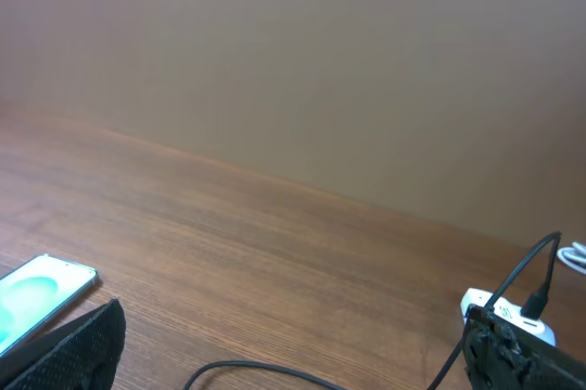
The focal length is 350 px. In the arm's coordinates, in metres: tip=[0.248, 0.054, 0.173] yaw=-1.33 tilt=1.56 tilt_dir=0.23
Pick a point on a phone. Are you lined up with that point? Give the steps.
Phone: at (2, 314)
Where the gripper would land if lowered vertically: below the picture
Error right in the picture ≈ -0.204 m
Error up in the picture ≈ 0.139 m
Picture right, in the arm's axes = (cos(yaw), sin(yaw)) = (cos(-1.33), sin(-1.33)) = (0.238, -0.971)
Picture up, in the arm's axes = (-sin(yaw), cos(yaw)) = (0.971, 0.238)
Move = error right × picture right + error up × picture up = -0.204 × (0.238, -0.971) + 0.139 × (0.971, 0.238) = (0.086, 0.231) m
Goal = tip + move = (0.248, 0.054) + (0.086, 0.231) = (0.334, 0.285) m
Distance to move = √(0.086² + 0.231²) = 0.246 m
Lined up (within 0.02 m)? 0.246 ≥ 0.02, so no
